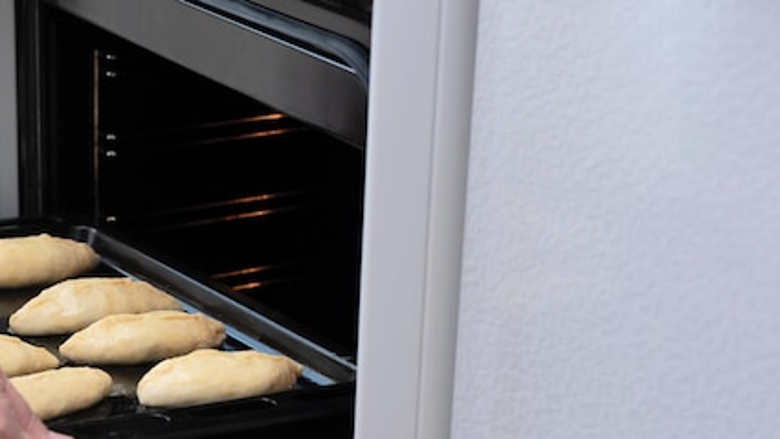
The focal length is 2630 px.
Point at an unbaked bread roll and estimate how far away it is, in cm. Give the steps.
Pixel: (87, 303)
Endpoints: (10, 318), (175, 298)
Size in the image = √((175 - 10)² + (318 - 298)²) = 166 px
Real size ≈ 11.0 cm
Distance from the camera = focal length · real size / size in the image = 2630 · 11.0 / 166 = 174.3 cm
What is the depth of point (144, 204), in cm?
190.6
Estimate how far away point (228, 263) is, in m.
1.88
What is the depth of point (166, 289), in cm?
178.9
